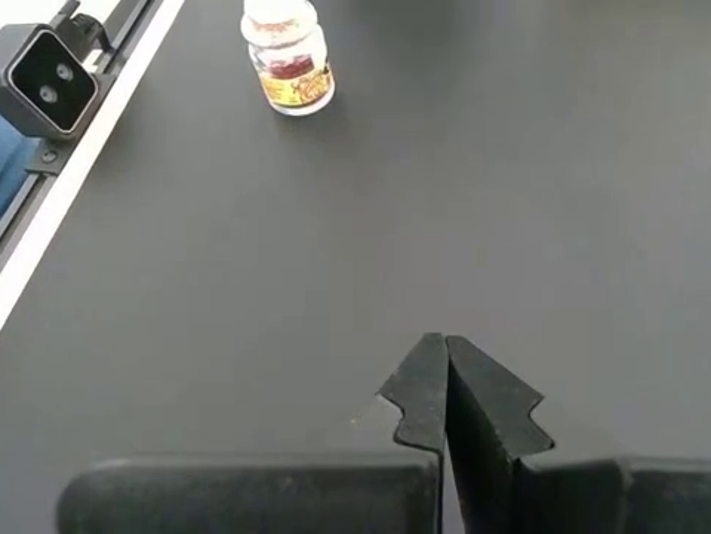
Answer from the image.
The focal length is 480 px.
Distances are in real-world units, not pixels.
The estimated distance from the point at 376,202 to the point at 98,248 is 14.8 cm.
Of the two, the point at 341,416 and the point at 227,42, the farther is the point at 227,42.
The point at 376,202 sits 25.1 cm from the camera.
The point at 98,248 appears at a camera distance of 26.4 cm.
Relative to the camera, the point at 299,383 sits at a depth of 21.3 cm.
The range from the camera to the point at 442,364 is 8.4 cm.
In camera coordinates, the point at 597,190 has a depth of 23.5 cm.
The point at 597,190 and the point at 341,416 are 16.8 cm apart.
